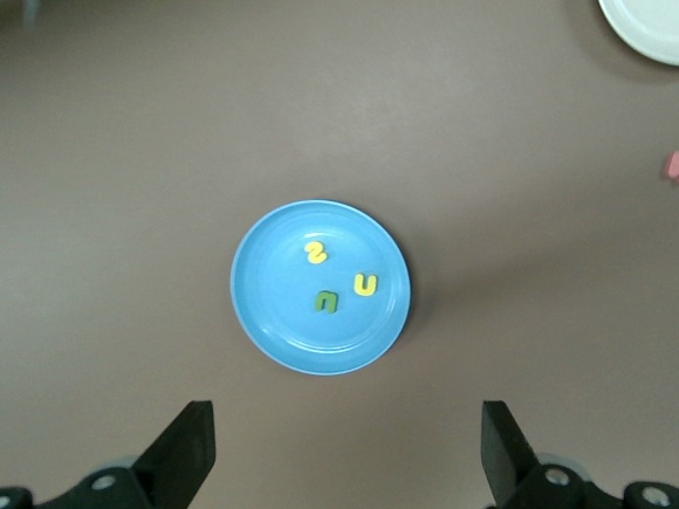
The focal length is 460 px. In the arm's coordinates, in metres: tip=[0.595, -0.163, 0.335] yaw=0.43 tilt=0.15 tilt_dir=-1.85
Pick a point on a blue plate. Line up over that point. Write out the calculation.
Blue plate: pixel (321, 286)
Going straight down, the gripper lands at: (399, 233)
Gap right in the picture ≈ -0.088 m
Gap up in the picture ≈ -0.058 m
Picture right, in the arm's axes = (cos(yaw), sin(yaw)) = (cos(0.43), sin(0.43)) = (0.909, 0.417)
Picture up, in the arm's axes = (-sin(yaw), cos(yaw)) = (-0.417, 0.909)
Move = gap right × picture right + gap up × picture up = -0.088 × (0.909, 0.417) + (-0.058) × (-0.417, 0.909) = (-0.056, -0.089) m
Goal = tip + move = (0.595, -0.163) + (-0.056, -0.089) = (0.539, -0.252) m
Length of the move = √((-0.056)² + (-0.089)²) = 0.105 m
Lined up before moving (within 0.02 m)? 0.105 ≥ 0.02, so no
